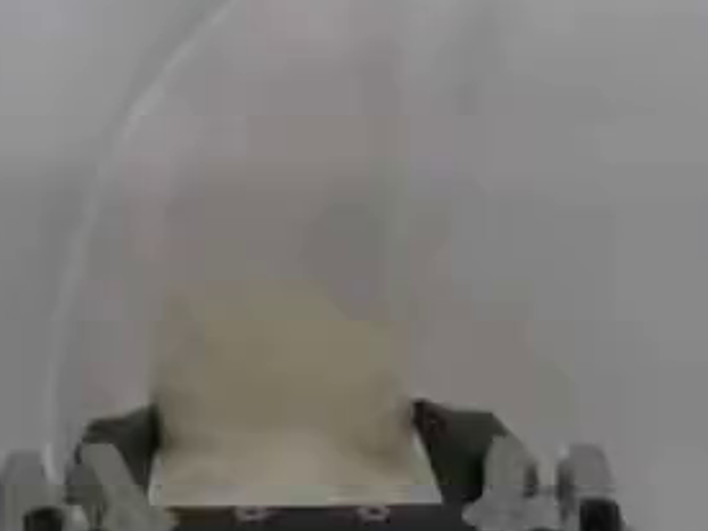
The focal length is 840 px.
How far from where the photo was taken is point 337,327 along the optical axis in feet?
0.696

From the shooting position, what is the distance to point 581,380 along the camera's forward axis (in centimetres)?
26.4

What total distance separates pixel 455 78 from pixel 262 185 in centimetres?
6.8

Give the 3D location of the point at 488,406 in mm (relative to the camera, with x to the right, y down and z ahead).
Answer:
(39, 42, 258)

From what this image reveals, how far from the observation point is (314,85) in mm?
248

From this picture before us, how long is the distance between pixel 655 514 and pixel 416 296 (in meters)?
0.097

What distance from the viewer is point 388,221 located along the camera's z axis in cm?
25.6

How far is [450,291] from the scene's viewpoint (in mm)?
259

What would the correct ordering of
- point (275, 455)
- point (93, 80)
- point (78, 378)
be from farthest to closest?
point (93, 80), point (78, 378), point (275, 455)

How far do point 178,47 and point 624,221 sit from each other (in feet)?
0.485

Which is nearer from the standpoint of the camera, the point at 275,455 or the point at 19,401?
the point at 275,455

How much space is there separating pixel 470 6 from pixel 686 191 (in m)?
0.088

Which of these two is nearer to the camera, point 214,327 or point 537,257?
point 214,327

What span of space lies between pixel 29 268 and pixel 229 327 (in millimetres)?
72

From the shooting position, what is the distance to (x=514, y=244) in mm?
263

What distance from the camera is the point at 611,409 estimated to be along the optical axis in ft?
0.870

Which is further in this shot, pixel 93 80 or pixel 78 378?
pixel 93 80

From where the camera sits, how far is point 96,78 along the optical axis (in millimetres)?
247

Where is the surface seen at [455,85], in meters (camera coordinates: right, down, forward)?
(0.030, -0.055, 0.259)

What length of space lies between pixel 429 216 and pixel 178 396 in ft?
0.316

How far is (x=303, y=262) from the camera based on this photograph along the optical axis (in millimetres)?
250

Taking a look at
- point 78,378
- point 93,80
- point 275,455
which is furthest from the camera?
point 93,80

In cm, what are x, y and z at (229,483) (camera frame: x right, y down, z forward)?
(-3.0, 5.1, 19.8)
